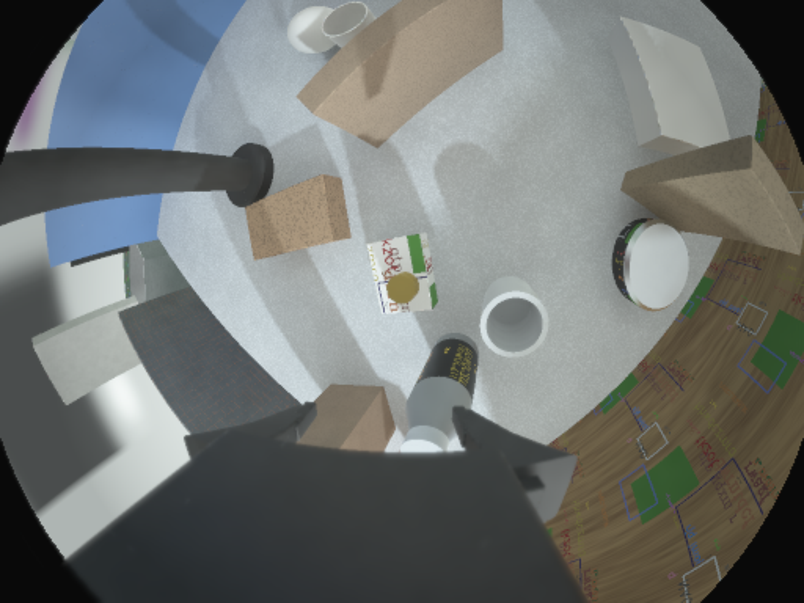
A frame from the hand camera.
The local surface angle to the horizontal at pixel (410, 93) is 90°.
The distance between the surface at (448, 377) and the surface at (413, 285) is 8.2 centimeters.
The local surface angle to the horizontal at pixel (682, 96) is 0°.
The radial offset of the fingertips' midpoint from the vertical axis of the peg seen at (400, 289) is 4.1 centimeters.
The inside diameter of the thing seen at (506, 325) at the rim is 4.4 centimeters.
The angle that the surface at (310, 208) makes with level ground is 0°.
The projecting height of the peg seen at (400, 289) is 1.6 centimeters.
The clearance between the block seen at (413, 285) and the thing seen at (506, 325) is 4.5 centimeters.
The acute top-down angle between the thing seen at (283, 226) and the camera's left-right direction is 10°.
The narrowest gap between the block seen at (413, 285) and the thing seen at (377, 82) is 9.6 centimeters.
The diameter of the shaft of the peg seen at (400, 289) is 2.6 centimeters.
